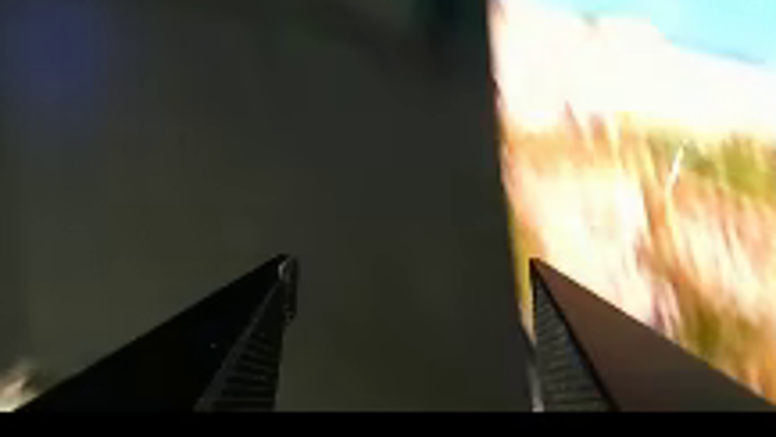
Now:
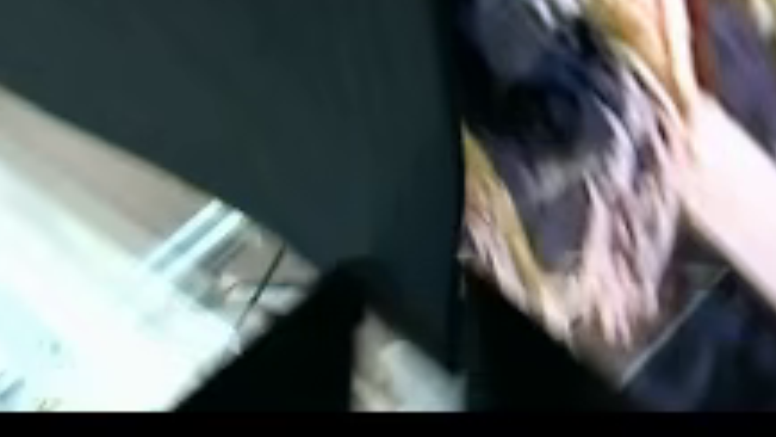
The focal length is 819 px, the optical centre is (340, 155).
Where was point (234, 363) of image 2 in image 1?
on the gripper
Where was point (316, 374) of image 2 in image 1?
on the gripper
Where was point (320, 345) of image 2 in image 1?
on the gripper
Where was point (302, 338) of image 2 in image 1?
on the gripper
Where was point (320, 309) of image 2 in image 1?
on the gripper
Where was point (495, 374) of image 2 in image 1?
on the gripper
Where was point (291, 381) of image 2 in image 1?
on the gripper
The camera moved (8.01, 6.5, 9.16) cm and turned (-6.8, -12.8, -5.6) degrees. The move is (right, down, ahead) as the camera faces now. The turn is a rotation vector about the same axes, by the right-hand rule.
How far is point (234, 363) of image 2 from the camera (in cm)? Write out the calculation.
In image 1: it moves with the camera, so can't triangulate
Depth by eye ≈ 11.6 cm
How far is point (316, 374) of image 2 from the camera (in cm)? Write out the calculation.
In image 1: it moves with the camera, so can't triangulate
Depth by eye ≈ 11.3 cm
